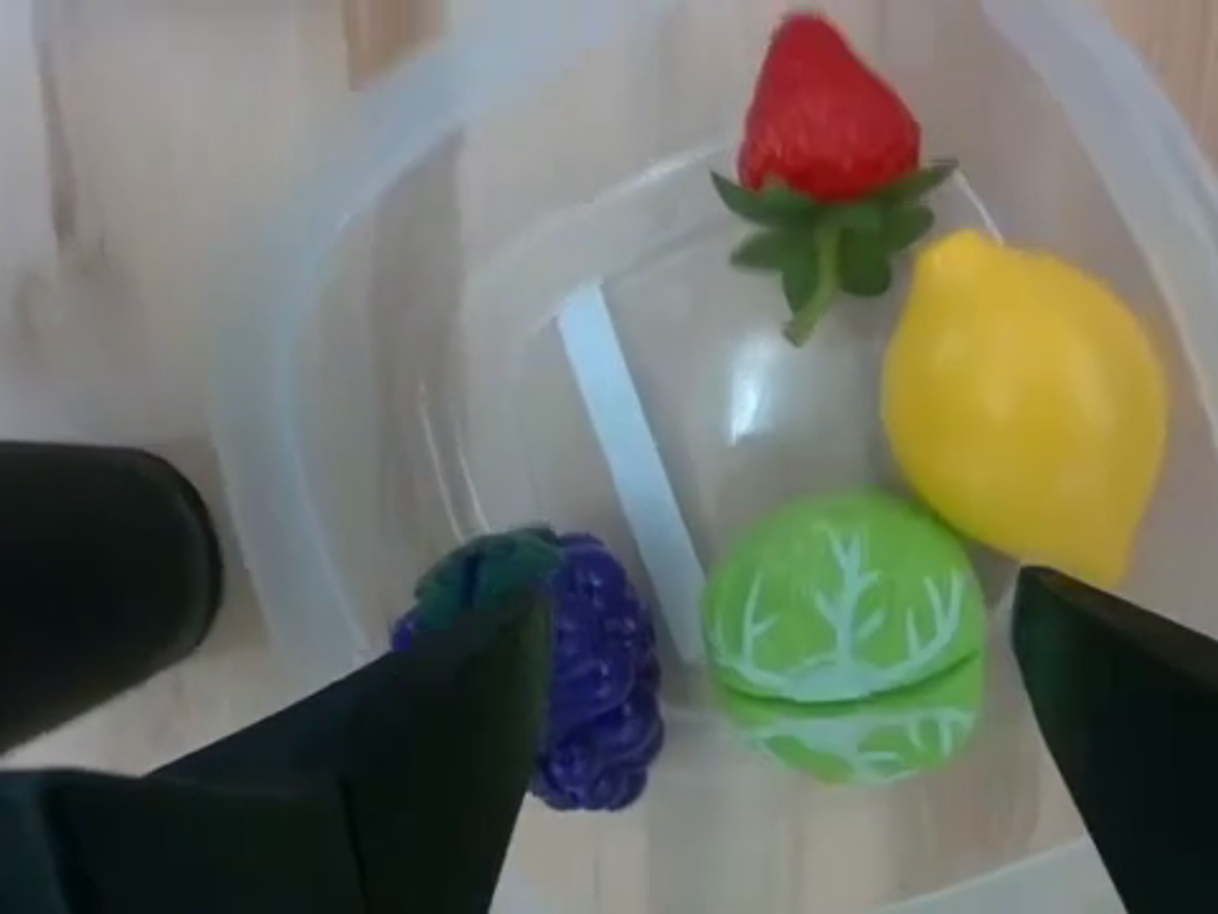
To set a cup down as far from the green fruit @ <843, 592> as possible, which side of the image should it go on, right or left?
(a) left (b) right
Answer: a
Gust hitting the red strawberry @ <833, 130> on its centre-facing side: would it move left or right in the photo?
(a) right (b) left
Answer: a
